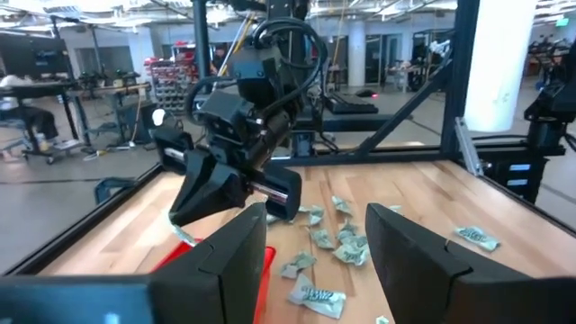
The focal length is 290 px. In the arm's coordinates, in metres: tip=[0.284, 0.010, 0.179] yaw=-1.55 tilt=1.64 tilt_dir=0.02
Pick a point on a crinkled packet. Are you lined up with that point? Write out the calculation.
Crinkled packet: at (322, 301)
Going straight down, the gripper lands: below the image
Offset right in the image ≈ 0.016 m
Offset up in the image ≈ 0.154 m
Image right, in the arm's axes = (cos(yaw), sin(yaw)) = (cos(-1.55), sin(-1.55)) = (0.021, -1.000)
Image up, in the arm's axes = (-sin(yaw), cos(yaw)) = (1.000, 0.021)
Move = offset right × image right + offset up × image up = 0.016 × (0.021, -1.000) + 0.154 × (1.000, 0.021) = (0.154, -0.013) m
New position = tip + move = (0.284, 0.010) + (0.154, -0.013) = (0.438, -0.003) m
Length of the move = √(0.154² + (-0.013)²) = 0.155 m
Lined up (within 0.02 m)? 0.155 ≥ 0.02, so no
